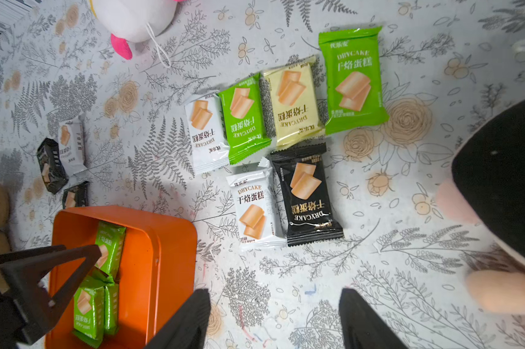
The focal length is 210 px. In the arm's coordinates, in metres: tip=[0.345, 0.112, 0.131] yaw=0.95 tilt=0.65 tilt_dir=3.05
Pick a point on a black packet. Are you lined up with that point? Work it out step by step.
Black packet: pixel (312, 225)
Where the gripper would land if lowered straight down: (317, 248)
Offset right in the picture ≈ -0.001 m
Offset up in the picture ≈ 0.022 m
Picture right, in the arm's axes = (cos(yaw), sin(yaw)) = (cos(0.95), sin(0.95)) = (0.582, 0.813)
Picture up, in the arm's axes = (-sin(yaw), cos(yaw)) = (-0.813, 0.582)
Move = offset right · picture right + offset up · picture up = -0.001 · (0.582, 0.813) + 0.022 · (-0.813, 0.582) = (-0.018, 0.012) m
New position = tip + move = (0.345, 0.112) + (-0.018, 0.012) = (0.327, 0.124) m
Length of the move = √((-0.018)² + 0.012²) = 0.022 m
Lined up (within 0.02 m)? 0.022 ≥ 0.02, so no
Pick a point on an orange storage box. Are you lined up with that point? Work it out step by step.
Orange storage box: pixel (158, 261)
Where the gripper would land if lowered straight down: (317, 248)
Offset right in the picture ≈ -0.149 m
Offset up in the picture ≈ -0.015 m
Picture right, in the arm's axes = (cos(yaw), sin(yaw)) = (cos(0.95), sin(0.95)) = (0.582, 0.813)
Picture up, in the arm's axes = (-sin(yaw), cos(yaw)) = (-0.813, 0.582)
Move = offset right · picture right + offset up · picture up = -0.149 · (0.582, 0.813) + (-0.015) · (-0.813, 0.582) = (-0.075, -0.130) m
New position = tip + move = (0.345, 0.112) + (-0.075, -0.130) = (0.270, -0.018) m
Length of the move = √((-0.075)² + (-0.130)²) = 0.150 m
Lined up (within 0.02 m)? 0.150 ≥ 0.02, so no
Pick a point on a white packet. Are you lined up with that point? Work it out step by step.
White packet: pixel (249, 185)
Where the gripper would land if lowered straight down: (317, 248)
Offset right in the picture ≈ -0.065 m
Offset up in the picture ≈ 0.058 m
Picture right, in the arm's axes = (cos(yaw), sin(yaw)) = (cos(0.95), sin(0.95)) = (0.582, 0.813)
Picture up, in the arm's axes = (-sin(yaw), cos(yaw)) = (-0.813, 0.582)
Move = offset right · picture right + offset up · picture up = -0.065 · (0.582, 0.813) + 0.058 · (-0.813, 0.582) = (-0.085, -0.019) m
New position = tip + move = (0.345, 0.112) + (-0.085, -0.019) = (0.260, 0.093) m
Length of the move = √((-0.085)² + (-0.019)²) = 0.087 m
Lined up (within 0.02 m)? 0.087 ≥ 0.02, so no
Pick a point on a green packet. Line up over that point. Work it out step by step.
Green packet: pixel (349, 47)
Where the gripper would land if lowered straight down: (317, 248)
Offset right in the picture ≈ 0.034 m
Offset up in the picture ≈ 0.168 m
Picture right, in the arm's axes = (cos(yaw), sin(yaw)) = (cos(0.95), sin(0.95)) = (0.582, 0.813)
Picture up, in the arm's axes = (-sin(yaw), cos(yaw)) = (-0.813, 0.582)
Move = offset right · picture right + offset up · picture up = 0.034 · (0.582, 0.813) + 0.168 · (-0.813, 0.582) = (-0.117, 0.125) m
New position = tip + move = (0.345, 0.112) + (-0.117, 0.125) = (0.228, 0.237) m
Length of the move = √((-0.117)² + 0.125²) = 0.171 m
Lined up to begin with (within 0.02 m)? 0.171 ≥ 0.02, so no
